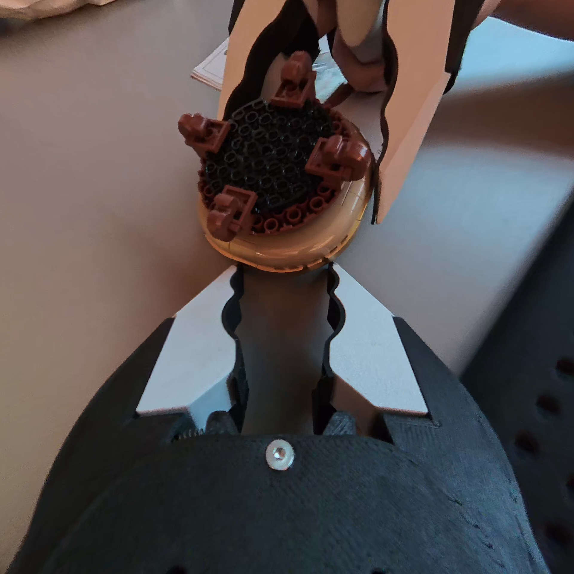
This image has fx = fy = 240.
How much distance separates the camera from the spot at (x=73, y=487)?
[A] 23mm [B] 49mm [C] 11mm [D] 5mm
[B] 49mm
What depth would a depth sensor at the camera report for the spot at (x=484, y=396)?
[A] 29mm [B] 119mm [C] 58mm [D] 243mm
[B] 119mm
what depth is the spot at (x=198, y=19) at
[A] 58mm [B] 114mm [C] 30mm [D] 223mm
[D] 223mm
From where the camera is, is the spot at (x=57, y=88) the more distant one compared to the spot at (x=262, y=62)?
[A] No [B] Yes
[B] Yes
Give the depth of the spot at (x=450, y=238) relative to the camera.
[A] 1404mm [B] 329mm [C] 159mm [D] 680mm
[C] 159mm
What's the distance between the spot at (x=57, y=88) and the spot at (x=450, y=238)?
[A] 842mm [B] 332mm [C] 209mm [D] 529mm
[B] 332mm
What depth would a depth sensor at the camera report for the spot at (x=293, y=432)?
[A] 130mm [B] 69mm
[A] 130mm
